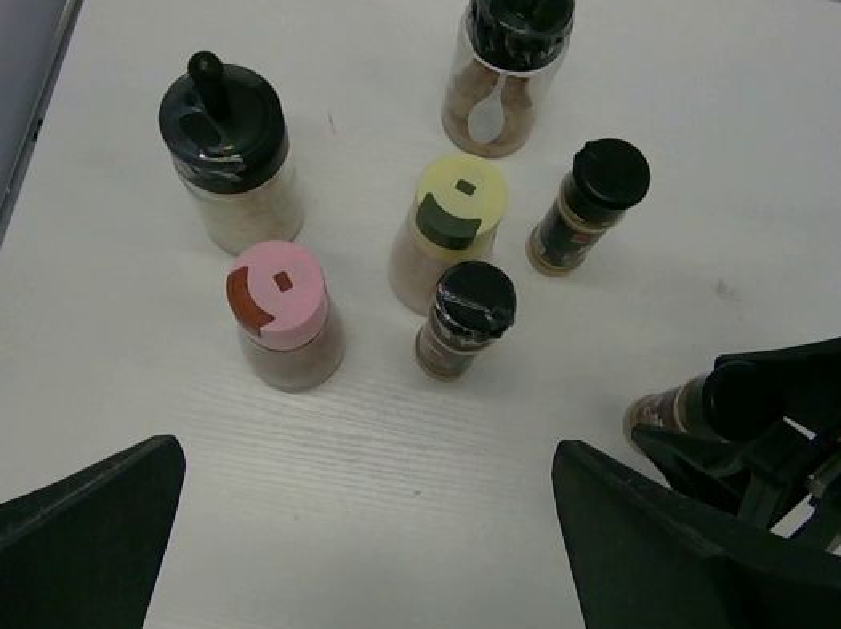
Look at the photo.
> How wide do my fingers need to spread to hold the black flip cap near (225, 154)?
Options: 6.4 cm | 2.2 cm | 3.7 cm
6.4 cm
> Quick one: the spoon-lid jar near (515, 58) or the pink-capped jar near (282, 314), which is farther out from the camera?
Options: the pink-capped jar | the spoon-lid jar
the spoon-lid jar
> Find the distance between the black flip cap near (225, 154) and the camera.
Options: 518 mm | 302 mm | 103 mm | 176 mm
302 mm
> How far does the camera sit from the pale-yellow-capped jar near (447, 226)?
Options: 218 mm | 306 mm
306 mm
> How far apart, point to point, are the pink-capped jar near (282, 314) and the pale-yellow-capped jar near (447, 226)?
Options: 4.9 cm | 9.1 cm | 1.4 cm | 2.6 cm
9.1 cm
